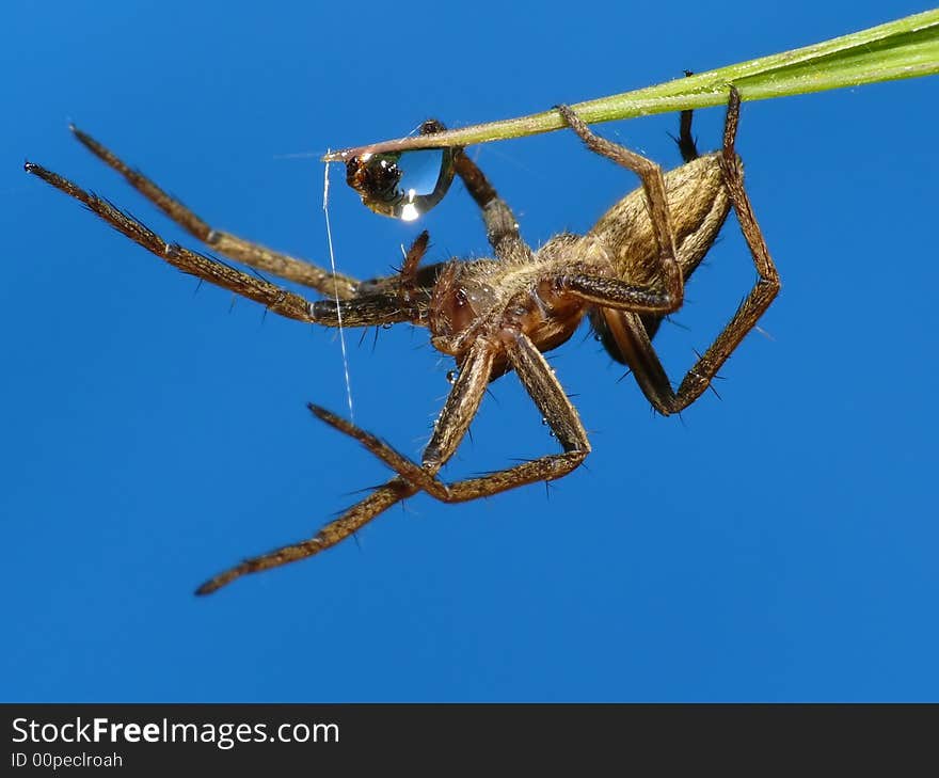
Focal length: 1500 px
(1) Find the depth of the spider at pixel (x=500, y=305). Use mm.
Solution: Estimated at 55mm.
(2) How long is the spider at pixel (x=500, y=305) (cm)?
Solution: I'd put the spider at pixel (x=500, y=305) at 2.7cm.
